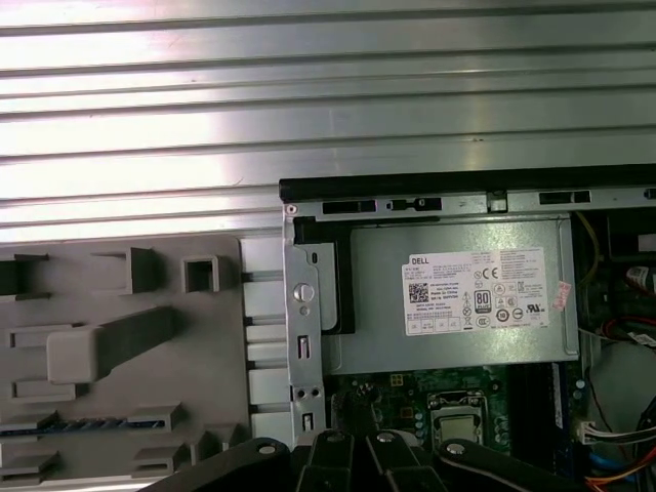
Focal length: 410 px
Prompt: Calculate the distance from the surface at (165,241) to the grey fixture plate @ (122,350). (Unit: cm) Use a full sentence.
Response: The grey fixture plate @ (122,350) lies at a distance from the surface at (165,241) of about 12.7 centimetres.

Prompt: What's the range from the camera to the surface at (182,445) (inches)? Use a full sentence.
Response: The camera is separated from the surface at (182,445) by 14.0 inches.

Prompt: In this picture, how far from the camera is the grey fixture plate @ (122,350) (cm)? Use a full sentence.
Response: The grey fixture plate @ (122,350) is at a depth of 26.2 centimetres.

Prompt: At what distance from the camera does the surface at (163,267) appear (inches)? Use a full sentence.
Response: The surface at (163,267) has a depth from the camera of 14.3 inches.

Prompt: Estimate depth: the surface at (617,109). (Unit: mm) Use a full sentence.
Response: From the viewpoint of this photo, the surface at (617,109) is 380 millimetres away.

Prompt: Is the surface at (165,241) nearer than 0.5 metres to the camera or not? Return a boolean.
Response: True

